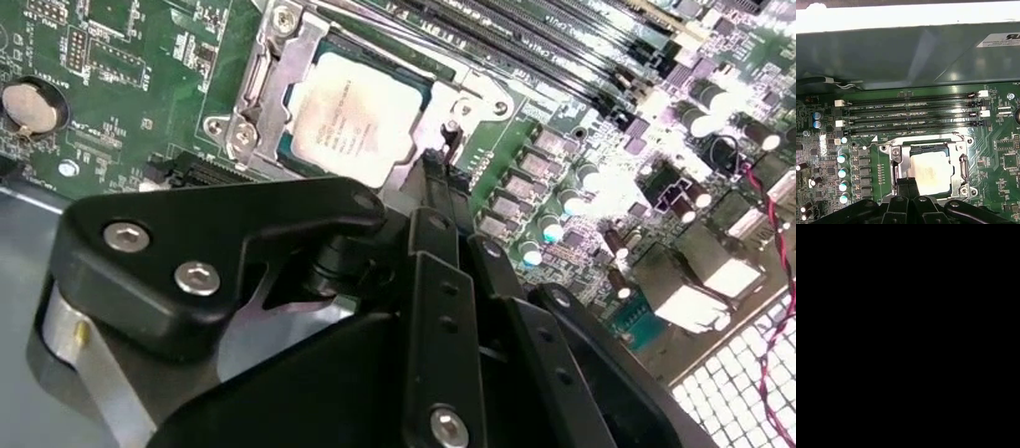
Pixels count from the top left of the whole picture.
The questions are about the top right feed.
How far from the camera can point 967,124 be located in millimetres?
207

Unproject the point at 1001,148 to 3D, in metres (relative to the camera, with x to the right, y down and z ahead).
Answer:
(0.104, 0.041, 0.212)

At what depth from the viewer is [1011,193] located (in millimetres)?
210

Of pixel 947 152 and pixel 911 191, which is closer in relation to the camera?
pixel 911 191

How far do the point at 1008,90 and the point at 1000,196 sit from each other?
0.387ft

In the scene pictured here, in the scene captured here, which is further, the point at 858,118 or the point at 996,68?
the point at 858,118

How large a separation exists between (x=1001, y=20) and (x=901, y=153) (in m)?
0.159

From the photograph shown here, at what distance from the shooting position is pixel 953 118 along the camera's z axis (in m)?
0.206

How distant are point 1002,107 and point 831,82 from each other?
0.183 m

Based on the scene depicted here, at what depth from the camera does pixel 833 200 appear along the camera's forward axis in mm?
190

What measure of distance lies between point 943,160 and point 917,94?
75 millimetres

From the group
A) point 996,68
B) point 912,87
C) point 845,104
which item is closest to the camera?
point 996,68

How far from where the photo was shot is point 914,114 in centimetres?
20.2

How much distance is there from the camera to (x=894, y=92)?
0.202 metres

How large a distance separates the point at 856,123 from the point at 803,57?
10.2 centimetres

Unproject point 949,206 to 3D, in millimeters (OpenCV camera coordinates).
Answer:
(24, 54, 106)

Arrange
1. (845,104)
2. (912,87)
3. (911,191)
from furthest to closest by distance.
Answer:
(912,87) → (845,104) → (911,191)

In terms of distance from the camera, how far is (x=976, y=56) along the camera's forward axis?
0.400ft

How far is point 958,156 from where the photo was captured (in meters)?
0.200

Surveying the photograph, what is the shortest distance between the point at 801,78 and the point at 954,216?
0.469ft

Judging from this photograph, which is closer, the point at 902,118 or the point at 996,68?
the point at 996,68

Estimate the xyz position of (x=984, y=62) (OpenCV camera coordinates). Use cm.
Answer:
(5.5, -3.6, 13.7)

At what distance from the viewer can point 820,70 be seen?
12.9cm
